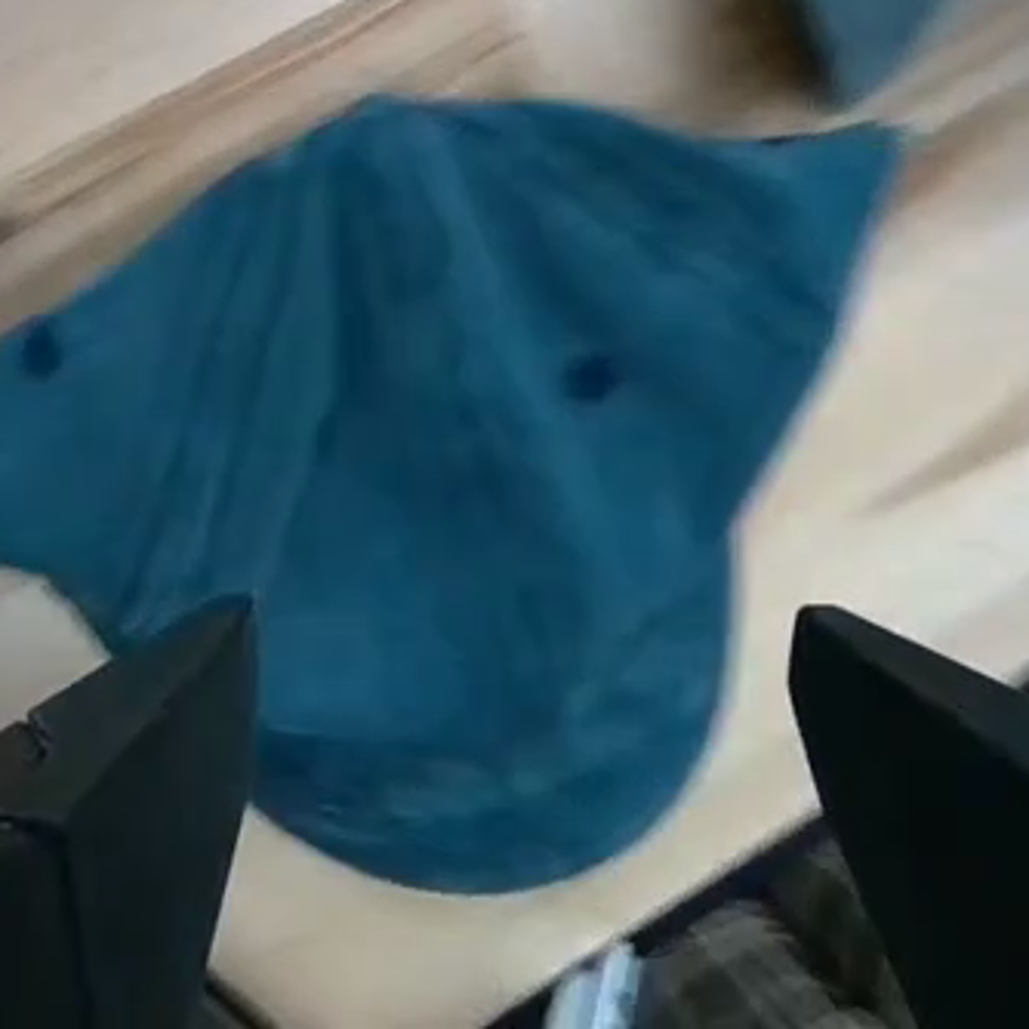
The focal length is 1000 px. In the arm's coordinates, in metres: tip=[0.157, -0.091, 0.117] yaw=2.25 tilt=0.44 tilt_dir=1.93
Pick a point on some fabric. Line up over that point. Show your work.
Fabric: pixel (408, 408)
Going straight down, the gripper lands at: (300, 348)
Error right in the image: about 0.020 m
Error up in the image: about -0.014 m
Image right, in the arm's axes = (cos(yaw), sin(yaw)) = (cos(2.25), sin(2.25)) = (-0.628, 0.778)
Image up, in the arm's axes = (-sin(yaw), cos(yaw)) = (-0.778, -0.628)
Move = error right * image right + error up * image up = 0.020 * (-0.628, 0.778) + (-0.014) * (-0.778, -0.628) = (-0.002, 0.024) m
Goal = tip + move = (0.157, -0.091) + (-0.002, 0.024) = (0.155, -0.067) m
Length of the move = sqrt((-0.002)^2 + 0.024^2) = 0.024 m
Already lined up (within 0.02 m)? 0.024 >= 0.02, so no
